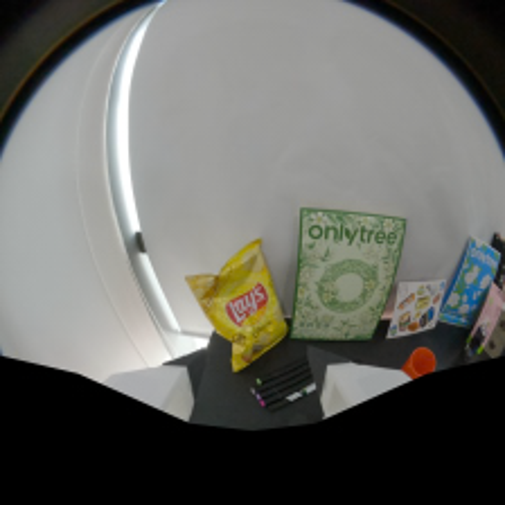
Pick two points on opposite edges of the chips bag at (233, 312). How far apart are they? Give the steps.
True span ≈ 12.8 cm
Endpoints: (211, 324), (274, 291)
Apparent span = √((274 - 211)² + (324 - 291)²) = 71 px
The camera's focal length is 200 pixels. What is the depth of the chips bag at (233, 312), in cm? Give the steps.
Depth = focal length · true span / apparent span = 200 · 12.8 / 71 = 36.1 cm
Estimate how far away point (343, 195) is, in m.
0.300
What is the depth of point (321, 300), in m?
0.365
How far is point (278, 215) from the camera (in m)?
0.343
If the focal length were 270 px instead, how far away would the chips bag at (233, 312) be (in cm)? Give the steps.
Depth = focal length · true span / apparent span = 270 · 12.8 / 71 = 48.7 cm
